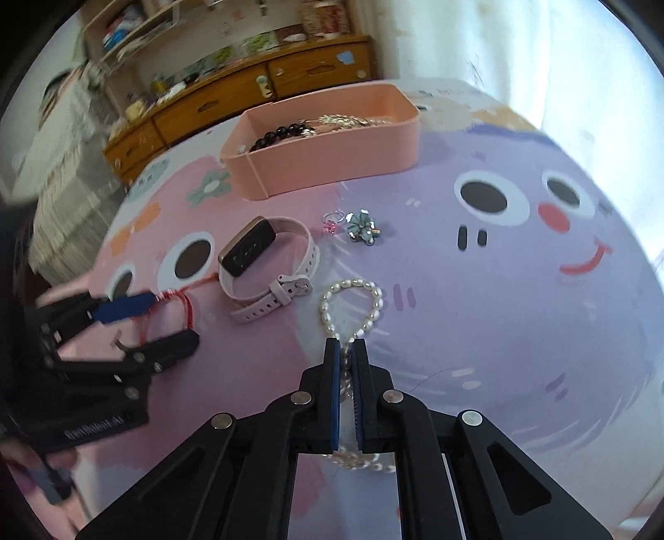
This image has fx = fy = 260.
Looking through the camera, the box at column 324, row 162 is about 181 mm away.
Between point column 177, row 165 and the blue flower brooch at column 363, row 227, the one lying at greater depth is point column 177, row 165.
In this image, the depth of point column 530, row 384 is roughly 99 mm.
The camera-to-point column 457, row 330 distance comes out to 122 mm.
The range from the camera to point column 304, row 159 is 177 mm.
